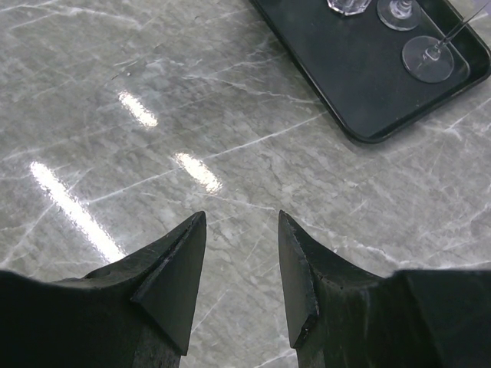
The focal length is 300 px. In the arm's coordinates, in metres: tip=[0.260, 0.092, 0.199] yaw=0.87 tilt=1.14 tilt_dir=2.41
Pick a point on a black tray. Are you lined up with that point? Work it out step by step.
Black tray: pixel (348, 57)
Spot straight below the gripper: (236, 244)
Offset right in the picture ~ 0.147 m
Offset up in the picture ~ 0.248 m
Picture right, in the arm's axes = (cos(yaw), sin(yaw)) = (cos(0.87), sin(0.87)) = (0.645, 0.764)
Picture up, in the arm's axes = (-sin(yaw), cos(yaw)) = (-0.764, 0.645)
Move = offset right * picture right + offset up * picture up = 0.147 * (0.645, 0.764) + 0.248 * (-0.764, 0.645) = (-0.095, 0.272) m
New position = tip + move = (0.260, 0.092) + (-0.095, 0.272) = (0.165, 0.364) m
Distance to move = sqrt((-0.095)**2 + 0.272**2) = 0.288 m
Lined up (within 0.02 m)? 0.288 >= 0.02, so no
